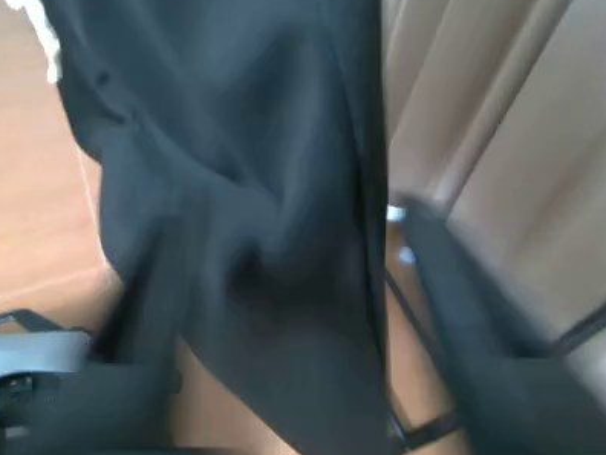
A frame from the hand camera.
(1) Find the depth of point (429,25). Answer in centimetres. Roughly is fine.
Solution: 103 cm or so.
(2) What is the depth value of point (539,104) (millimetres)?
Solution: Looks like 851 mm.
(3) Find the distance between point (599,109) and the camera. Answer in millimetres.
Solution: 800 mm from the camera.
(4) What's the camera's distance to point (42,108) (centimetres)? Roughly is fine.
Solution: I'd say 150 cm.
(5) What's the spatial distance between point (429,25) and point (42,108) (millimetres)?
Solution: Straight line: 1189 mm.
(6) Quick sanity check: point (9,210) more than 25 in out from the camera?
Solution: yes
